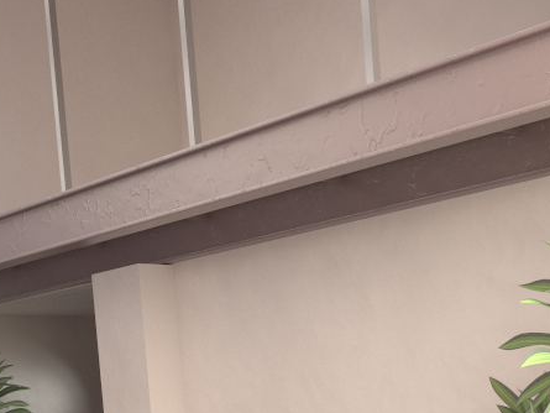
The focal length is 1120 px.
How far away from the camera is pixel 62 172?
4727 mm

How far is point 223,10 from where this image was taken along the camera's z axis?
322 inches

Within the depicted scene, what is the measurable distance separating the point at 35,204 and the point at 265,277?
97 centimetres

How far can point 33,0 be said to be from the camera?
7.92 meters

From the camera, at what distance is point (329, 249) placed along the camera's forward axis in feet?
14.9

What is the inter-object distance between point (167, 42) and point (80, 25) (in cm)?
68

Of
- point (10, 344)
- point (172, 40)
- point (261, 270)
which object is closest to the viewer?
point (261, 270)

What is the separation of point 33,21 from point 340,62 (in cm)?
205

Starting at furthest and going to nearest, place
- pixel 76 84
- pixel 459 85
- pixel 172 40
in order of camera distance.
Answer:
pixel 172 40, pixel 76 84, pixel 459 85

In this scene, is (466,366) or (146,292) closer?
(466,366)

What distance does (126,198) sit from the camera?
4372 mm

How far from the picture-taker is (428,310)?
412 centimetres

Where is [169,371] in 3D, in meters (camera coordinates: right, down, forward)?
(-0.49, 0.75, 5.24)

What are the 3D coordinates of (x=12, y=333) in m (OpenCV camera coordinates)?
(-1.66, 0.81, 7.32)

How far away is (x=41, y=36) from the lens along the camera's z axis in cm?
791

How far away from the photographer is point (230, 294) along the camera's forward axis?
502cm

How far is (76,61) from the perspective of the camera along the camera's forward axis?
8.04m

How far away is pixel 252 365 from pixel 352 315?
66 centimetres

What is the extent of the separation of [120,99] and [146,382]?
3408 mm

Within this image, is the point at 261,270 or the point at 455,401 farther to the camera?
the point at 261,270

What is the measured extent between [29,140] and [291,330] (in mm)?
3510

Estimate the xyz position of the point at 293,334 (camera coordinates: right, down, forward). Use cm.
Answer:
(7, 52, 469)

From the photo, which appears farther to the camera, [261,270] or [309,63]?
[309,63]
